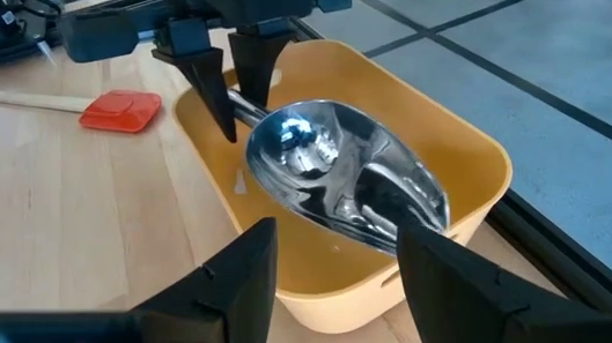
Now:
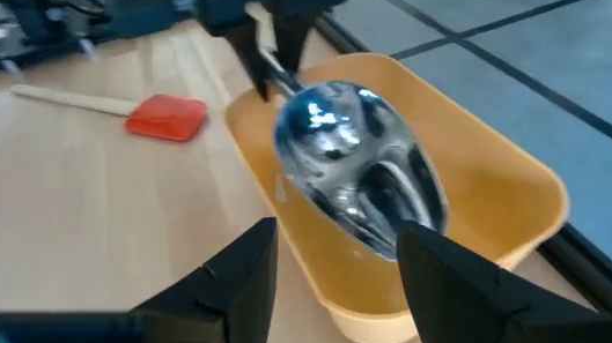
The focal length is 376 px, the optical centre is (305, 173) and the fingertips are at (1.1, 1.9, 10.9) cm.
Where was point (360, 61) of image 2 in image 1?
[313, 49]
